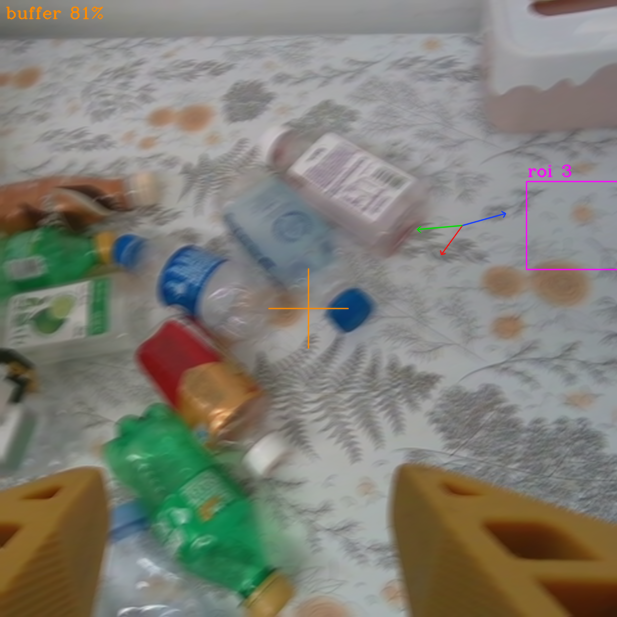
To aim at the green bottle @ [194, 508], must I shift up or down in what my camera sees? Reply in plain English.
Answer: In the picture, down.
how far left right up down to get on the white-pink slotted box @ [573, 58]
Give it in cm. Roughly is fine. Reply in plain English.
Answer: Move 24cm right and 7cm up to align with the white-pink slotted box @ [573, 58].
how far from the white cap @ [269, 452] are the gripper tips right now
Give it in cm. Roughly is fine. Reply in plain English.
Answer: My estimate: 26cm.
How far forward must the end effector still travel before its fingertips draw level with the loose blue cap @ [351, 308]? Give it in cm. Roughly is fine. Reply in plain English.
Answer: Roughly 27cm ahead of the tips.
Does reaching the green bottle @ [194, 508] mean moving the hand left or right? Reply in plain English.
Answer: Confirmed: left.
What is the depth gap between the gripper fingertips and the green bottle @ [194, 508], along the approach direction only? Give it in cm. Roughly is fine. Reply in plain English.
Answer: 16cm in the pointing direction.
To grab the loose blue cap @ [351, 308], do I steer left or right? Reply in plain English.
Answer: My answer: right.
